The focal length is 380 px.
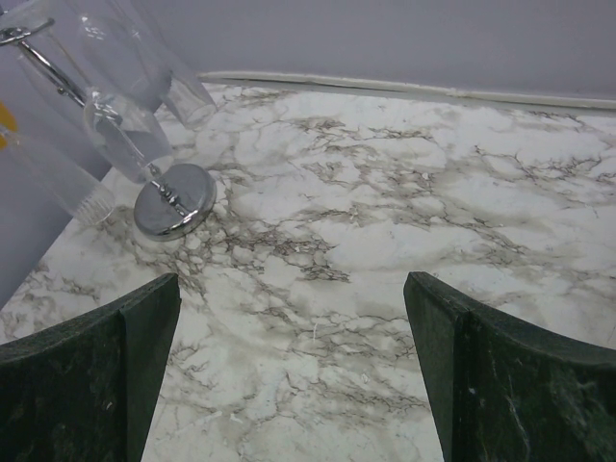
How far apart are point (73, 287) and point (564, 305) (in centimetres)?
68.6

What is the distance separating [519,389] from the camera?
0.072 m

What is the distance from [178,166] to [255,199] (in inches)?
6.15

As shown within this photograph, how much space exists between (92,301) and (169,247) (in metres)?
0.144

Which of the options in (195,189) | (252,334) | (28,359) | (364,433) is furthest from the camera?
(195,189)

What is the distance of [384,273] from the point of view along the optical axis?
1.543ft

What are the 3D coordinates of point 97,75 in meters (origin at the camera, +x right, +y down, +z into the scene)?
(-0.251, -0.186, 0.443)

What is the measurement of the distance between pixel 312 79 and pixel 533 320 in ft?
1.776

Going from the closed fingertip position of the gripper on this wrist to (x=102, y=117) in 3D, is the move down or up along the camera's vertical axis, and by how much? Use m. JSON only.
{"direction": "up", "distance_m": 0.135}

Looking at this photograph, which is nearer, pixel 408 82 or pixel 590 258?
pixel 590 258

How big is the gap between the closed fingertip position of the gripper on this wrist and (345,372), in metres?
0.311

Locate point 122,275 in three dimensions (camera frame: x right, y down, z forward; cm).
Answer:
(-29.4, 6.7, 59.2)

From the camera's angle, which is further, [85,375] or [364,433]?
[364,433]

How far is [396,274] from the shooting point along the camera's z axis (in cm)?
46.5

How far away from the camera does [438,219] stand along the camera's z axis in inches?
19.15

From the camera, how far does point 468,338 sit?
94mm

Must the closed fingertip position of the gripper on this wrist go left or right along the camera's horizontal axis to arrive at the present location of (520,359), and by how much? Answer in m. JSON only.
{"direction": "right", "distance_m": 0.047}

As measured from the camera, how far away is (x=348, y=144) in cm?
59.7

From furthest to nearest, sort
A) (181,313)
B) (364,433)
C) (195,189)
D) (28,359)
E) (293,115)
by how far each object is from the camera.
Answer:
(293,115) > (195,189) > (181,313) > (364,433) > (28,359)

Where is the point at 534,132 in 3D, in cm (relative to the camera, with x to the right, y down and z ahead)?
(30.7, -13.7, 51.3)

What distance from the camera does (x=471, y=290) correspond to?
430 millimetres

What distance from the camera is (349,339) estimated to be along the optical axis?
441 millimetres

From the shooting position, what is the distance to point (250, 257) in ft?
1.771

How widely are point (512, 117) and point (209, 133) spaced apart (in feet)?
1.673

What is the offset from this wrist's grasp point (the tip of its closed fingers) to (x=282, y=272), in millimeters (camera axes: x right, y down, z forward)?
(-30, 36, 363)

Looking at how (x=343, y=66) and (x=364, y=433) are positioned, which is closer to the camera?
(x=364, y=433)

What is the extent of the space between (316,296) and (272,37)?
483mm
